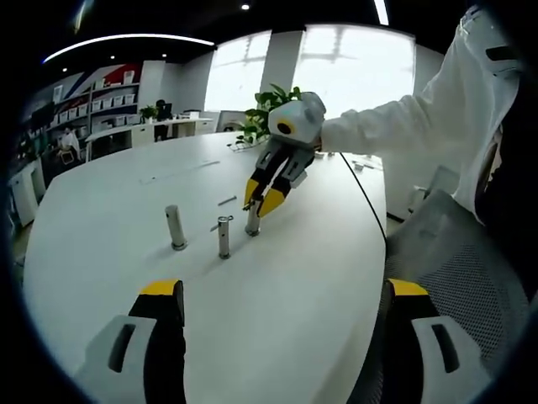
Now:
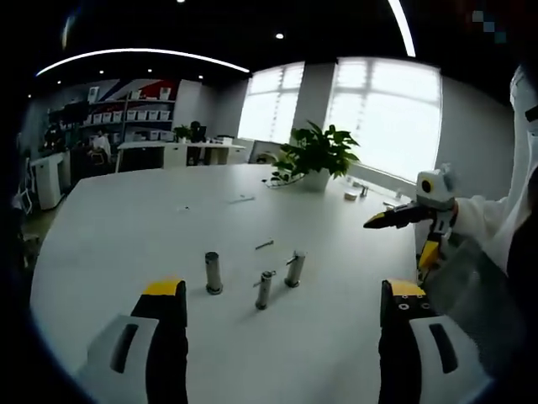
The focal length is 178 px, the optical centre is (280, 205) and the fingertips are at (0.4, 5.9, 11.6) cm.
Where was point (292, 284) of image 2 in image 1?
[252, 232]
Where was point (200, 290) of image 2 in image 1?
[165, 248]
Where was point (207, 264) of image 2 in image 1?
[167, 218]
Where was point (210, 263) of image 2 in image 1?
[170, 216]
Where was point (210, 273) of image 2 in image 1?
[172, 227]
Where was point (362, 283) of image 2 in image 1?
[325, 227]
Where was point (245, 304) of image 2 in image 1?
[208, 255]
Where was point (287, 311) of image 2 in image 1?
[249, 258]
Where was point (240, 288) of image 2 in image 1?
[204, 241]
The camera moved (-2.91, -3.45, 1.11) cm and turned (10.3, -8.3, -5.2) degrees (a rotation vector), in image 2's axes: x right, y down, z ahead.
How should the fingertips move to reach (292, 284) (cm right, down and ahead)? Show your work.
In image 1: (252, 232)
Lens distortion: too large to triangulate
Estimated depth ≈ 27.2 cm
Right of the camera ≈ 1.9 cm
Down from the camera ≈ 12.9 cm
From the fingertips = (right, down, depth) − fingertips = (1.9, 12.9, 27.2) − (0.4, 5.9, 11.6) = (1.5, 7.0, 15.6) cm
Would the fingertips close on that exact spot? no
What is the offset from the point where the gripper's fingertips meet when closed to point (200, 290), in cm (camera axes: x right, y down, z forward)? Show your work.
In image 1: (165, 248)
Lens distortion: too large to triangulate
Estimated depth ≈ 22.5 cm
Right of the camera ≈ -12.0 cm
Down from the camera ≈ 12.8 cm
From the fingertips = (right, down, depth) − fingertips = (-12.0, 12.8, 22.5) − (0.4, 5.9, 11.6) = (-12.4, 6.9, 10.9) cm
Would the fingertips close on that exact spot? no
